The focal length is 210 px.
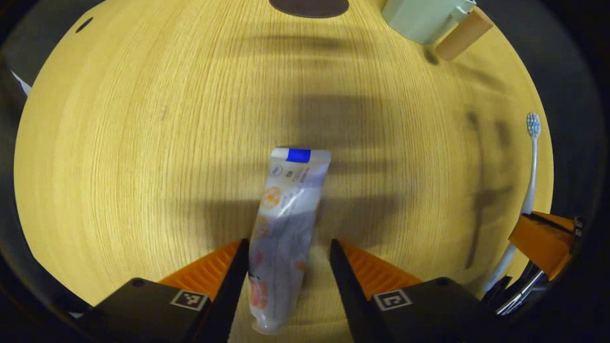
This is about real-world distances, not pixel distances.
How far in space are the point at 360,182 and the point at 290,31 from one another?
5.96 inches

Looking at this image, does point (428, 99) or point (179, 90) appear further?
point (428, 99)

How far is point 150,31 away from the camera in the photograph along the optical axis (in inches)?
4.79

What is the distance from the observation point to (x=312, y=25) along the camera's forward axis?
0.14 meters

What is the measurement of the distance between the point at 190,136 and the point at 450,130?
21.4 cm

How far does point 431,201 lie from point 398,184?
0.04m

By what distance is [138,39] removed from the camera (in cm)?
12.0

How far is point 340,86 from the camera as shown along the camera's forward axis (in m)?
0.14

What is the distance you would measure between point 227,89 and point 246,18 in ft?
0.30

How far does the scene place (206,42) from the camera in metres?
0.13

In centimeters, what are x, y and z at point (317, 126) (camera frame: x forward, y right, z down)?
(13.7, 0.9, -3.4)

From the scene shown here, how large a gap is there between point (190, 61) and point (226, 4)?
9.3 centimetres

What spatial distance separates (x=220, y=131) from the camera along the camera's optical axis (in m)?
0.13

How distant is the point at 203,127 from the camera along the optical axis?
0.415ft

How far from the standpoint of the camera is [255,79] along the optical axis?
0.438 feet

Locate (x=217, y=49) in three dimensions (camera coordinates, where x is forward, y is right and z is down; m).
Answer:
(0.130, -0.069, -0.111)

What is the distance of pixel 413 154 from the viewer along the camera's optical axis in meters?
0.15

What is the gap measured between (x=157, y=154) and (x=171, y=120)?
3.0cm

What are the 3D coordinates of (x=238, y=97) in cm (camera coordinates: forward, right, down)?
(13.1, -4.6, -5.8)

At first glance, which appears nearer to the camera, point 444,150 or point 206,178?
point 206,178

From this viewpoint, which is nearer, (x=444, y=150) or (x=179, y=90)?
(x=179, y=90)
